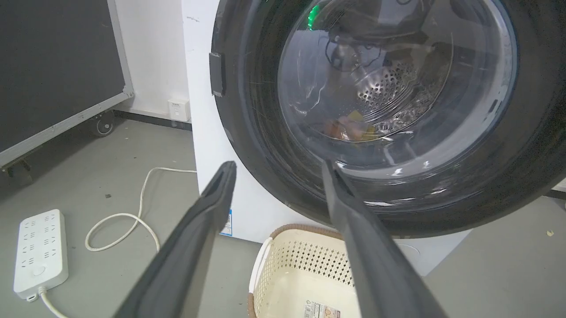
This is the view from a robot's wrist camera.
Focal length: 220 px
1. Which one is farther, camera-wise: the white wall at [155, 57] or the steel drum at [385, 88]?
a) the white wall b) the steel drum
a) the white wall
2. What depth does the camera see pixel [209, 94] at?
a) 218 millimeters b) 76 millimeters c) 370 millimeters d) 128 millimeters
c) 370 millimeters
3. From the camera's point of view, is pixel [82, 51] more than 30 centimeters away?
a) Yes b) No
a) Yes
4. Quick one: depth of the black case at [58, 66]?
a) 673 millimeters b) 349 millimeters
a) 673 millimeters
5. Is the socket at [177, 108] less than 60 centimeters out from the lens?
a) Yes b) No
b) No
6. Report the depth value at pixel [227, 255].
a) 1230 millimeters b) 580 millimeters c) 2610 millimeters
b) 580 millimeters
